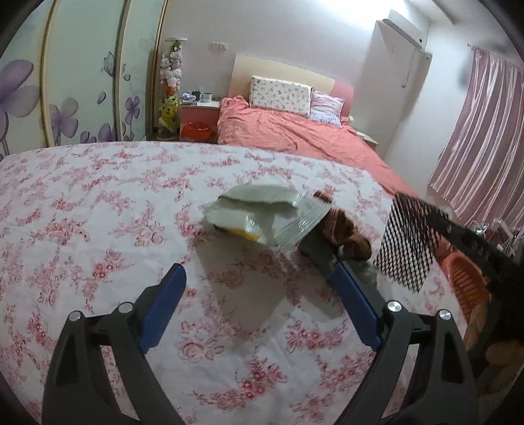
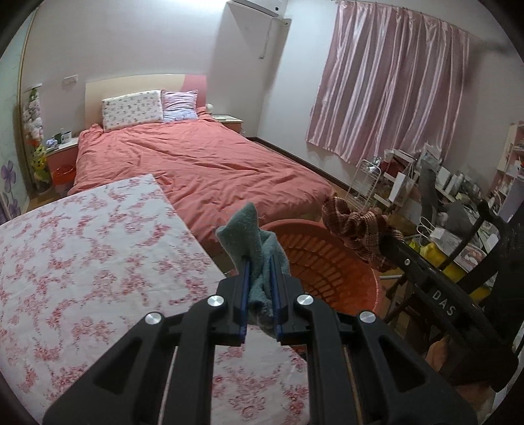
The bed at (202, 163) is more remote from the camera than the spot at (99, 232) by 0.88 m.
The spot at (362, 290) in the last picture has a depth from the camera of 0.34 m.
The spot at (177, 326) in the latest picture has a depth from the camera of 0.06 m.
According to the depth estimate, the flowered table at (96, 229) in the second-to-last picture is 0.17 m from the camera.
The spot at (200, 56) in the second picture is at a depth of 1.79 m.
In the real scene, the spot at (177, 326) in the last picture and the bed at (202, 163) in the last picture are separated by 1.17 m, point to point.
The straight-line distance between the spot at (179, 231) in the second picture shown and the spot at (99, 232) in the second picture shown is 0.15 m.
